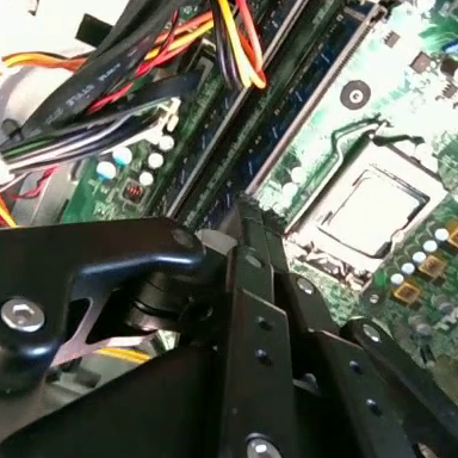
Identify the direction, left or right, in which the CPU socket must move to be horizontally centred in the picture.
left
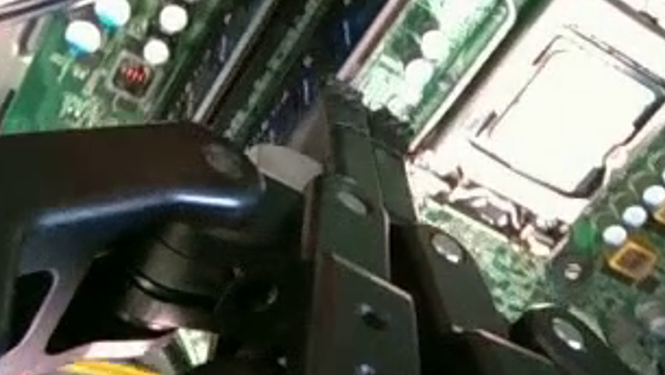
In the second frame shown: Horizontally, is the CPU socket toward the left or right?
right
